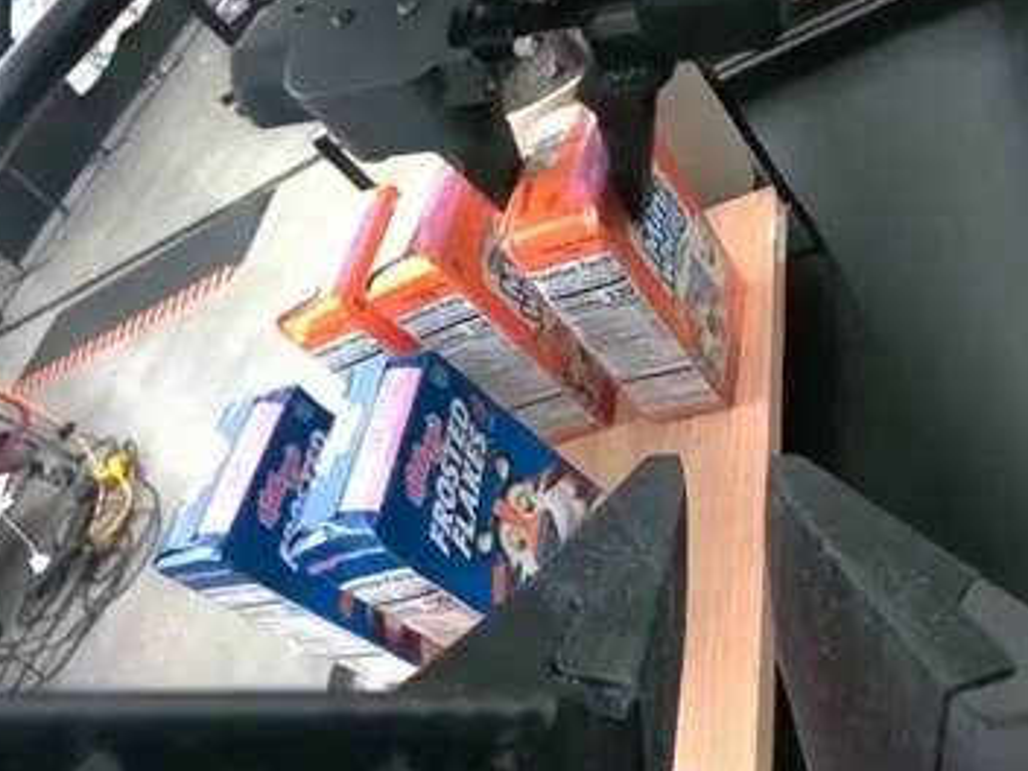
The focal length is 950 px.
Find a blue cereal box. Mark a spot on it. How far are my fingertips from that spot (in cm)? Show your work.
Where the fingertips would meet: at (727, 495), depth ≈ 11.0 cm
Blue cereal box: at (451, 500), depth ≈ 31.1 cm
Forward = object depth - fingertip depth = 31.1 - 11.0 = 20.1 cm
Right of the fingertips ≈ -7.2 cm
Down from the fingertips ≈ 3.7 cm
Distance = √(forward² + right² + down²) = √(20.1² + (-7.2)² + 3.7²) = 21.7 cm
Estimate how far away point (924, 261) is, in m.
0.45
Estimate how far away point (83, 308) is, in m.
4.07
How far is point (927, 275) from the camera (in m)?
0.44
